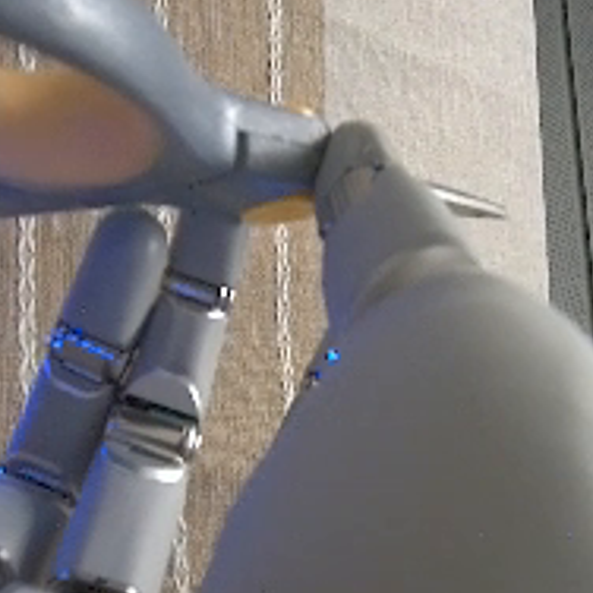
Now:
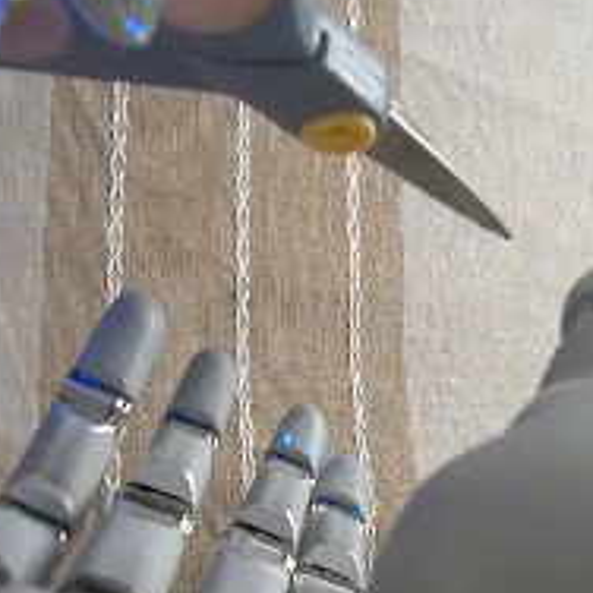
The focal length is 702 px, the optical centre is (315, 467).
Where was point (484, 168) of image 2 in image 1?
[411, 140]
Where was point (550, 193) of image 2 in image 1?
[477, 166]
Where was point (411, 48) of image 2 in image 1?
[335, 14]
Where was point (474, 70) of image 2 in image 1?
[400, 38]
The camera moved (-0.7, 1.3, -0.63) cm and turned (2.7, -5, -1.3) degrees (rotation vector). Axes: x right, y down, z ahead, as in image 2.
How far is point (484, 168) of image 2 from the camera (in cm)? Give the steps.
Same point in image 1: (411, 140)
Lens distortion: small, but non-square pixels can throw off triangulation
Depth by eye ≈ 73.2 cm
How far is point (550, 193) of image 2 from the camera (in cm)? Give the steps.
Same point in image 1: (477, 166)
Lens distortion: small, but non-square pixels can throw off triangulation
Depth by eye ≈ 76.3 cm
